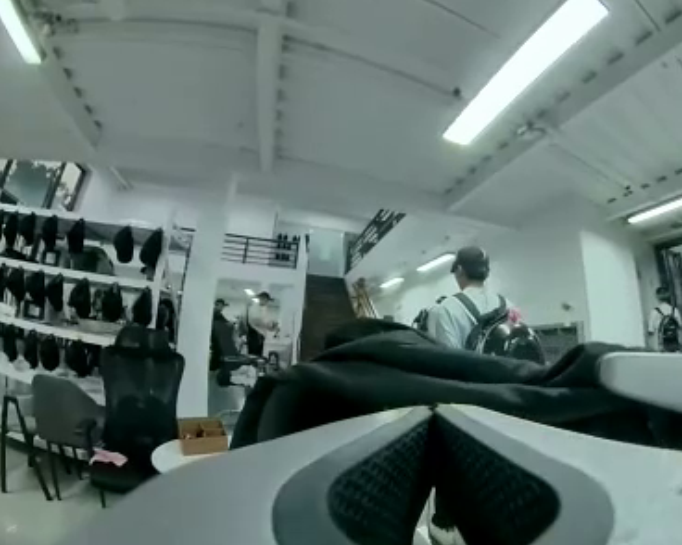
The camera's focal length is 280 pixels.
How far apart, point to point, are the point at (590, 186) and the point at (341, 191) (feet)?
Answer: Roughly 9.5 ft in a straight line.
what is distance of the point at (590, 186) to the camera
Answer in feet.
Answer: About 7.5 ft from the camera.
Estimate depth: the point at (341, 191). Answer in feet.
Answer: I'd say 9.7 ft.
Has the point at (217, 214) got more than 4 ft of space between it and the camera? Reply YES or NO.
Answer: YES
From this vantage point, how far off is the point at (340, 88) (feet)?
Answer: 6.2 ft or so.
